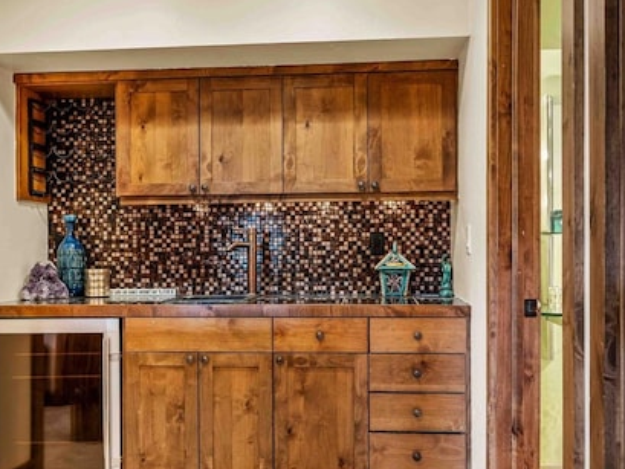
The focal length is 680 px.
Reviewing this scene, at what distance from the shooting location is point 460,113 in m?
3.18

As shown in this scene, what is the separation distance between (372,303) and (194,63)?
138 centimetres

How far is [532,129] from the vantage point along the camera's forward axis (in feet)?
7.42

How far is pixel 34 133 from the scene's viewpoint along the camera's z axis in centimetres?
344

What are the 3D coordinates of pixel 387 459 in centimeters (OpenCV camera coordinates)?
(32, 96, 294)

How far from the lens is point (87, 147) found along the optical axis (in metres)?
3.61

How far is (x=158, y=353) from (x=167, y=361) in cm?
5

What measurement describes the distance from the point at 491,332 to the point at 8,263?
2245 millimetres

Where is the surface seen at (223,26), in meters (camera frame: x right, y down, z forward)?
(-0.38, -0.89, 2.93)

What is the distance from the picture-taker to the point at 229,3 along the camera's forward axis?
9.62ft

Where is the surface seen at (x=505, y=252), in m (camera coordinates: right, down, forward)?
(0.62, 0.06, 2.31)

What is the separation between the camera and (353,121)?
3.29 metres

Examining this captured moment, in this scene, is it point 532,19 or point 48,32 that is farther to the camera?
point 48,32

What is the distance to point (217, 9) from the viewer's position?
2930mm

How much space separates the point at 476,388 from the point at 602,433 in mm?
1707

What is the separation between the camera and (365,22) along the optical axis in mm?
2929

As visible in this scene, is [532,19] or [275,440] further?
[275,440]

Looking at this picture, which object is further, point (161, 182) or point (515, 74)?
point (161, 182)

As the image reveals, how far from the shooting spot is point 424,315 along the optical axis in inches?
115

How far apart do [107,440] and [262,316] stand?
0.88 metres

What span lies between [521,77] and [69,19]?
1912 millimetres
